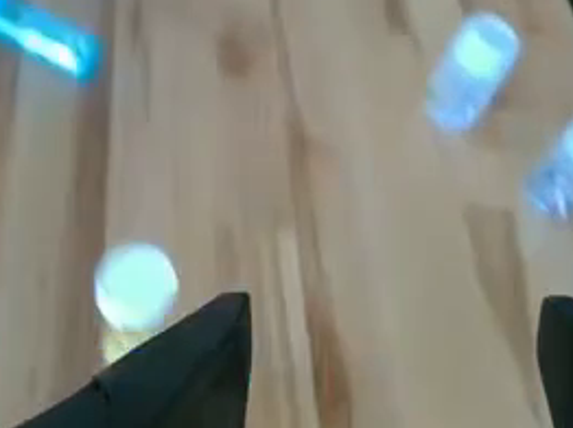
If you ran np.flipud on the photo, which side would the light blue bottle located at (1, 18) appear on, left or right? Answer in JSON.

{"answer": "left"}

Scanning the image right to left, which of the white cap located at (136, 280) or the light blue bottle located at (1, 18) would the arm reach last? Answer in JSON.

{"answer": "the light blue bottle"}

